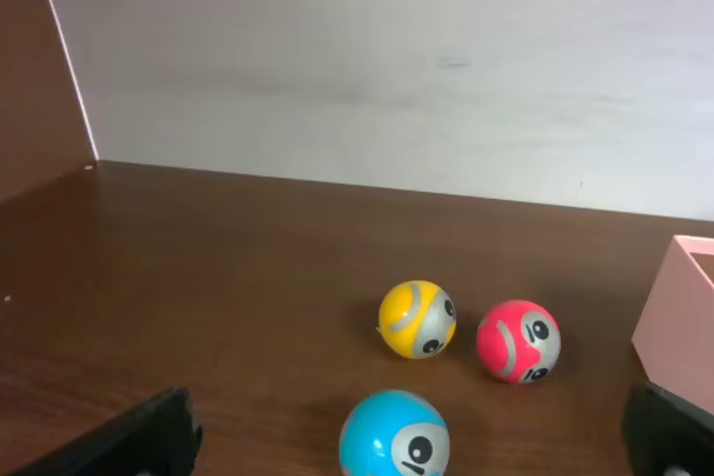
### Straight-line distance from the fingertips of the gripper to the yellow ball at pixel (418,311): greater than 10 cm?
(1) No
(2) Yes
2

### To get to the yellow ball at pixel (418,311), does the blue ball at pixel (393,435) need to travel up or down in the frame?
(1) down
(2) up
2

### fingertips to the left of the blue ball at pixel (393,435)?
(1) Yes
(2) No
2

### With the camera as the reference point, is the blue ball at pixel (393,435) farther or closer than the yellow ball at pixel (418,311)?
(1) farther
(2) closer
2

